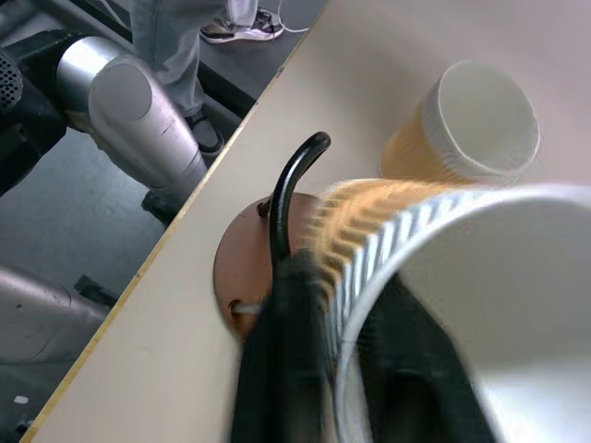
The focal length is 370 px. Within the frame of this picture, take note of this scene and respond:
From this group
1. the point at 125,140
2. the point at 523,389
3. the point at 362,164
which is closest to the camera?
the point at 523,389

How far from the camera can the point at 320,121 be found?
0.272 metres

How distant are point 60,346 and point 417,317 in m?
0.459

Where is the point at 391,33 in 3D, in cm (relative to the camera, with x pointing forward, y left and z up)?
(31.1, -8.6, 16.2)

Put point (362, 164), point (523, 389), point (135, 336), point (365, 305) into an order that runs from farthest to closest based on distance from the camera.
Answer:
point (362, 164) → point (135, 336) → point (523, 389) → point (365, 305)

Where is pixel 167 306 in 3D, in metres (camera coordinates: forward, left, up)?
(0.214, 0.073, -0.050)

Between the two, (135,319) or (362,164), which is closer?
(135,319)

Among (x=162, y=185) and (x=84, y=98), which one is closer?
(x=84, y=98)

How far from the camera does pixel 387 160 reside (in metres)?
0.259

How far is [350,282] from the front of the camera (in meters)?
0.067

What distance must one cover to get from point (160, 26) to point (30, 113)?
1.870 feet

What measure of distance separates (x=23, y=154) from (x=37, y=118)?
31 millimetres

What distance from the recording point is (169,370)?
0.680 ft

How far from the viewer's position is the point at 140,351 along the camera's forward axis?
20.5 centimetres

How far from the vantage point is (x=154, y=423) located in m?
0.200

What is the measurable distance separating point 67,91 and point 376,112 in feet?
0.858

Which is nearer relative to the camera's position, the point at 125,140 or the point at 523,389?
the point at 523,389

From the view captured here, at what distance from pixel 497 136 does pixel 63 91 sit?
341 mm

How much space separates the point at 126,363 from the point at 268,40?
45.81 inches

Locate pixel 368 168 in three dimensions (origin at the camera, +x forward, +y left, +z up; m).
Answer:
(0.275, -0.058, 0.040)

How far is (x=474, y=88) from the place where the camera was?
0.222m

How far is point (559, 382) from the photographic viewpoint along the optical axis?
0.107m

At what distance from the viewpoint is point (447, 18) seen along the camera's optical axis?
333 millimetres
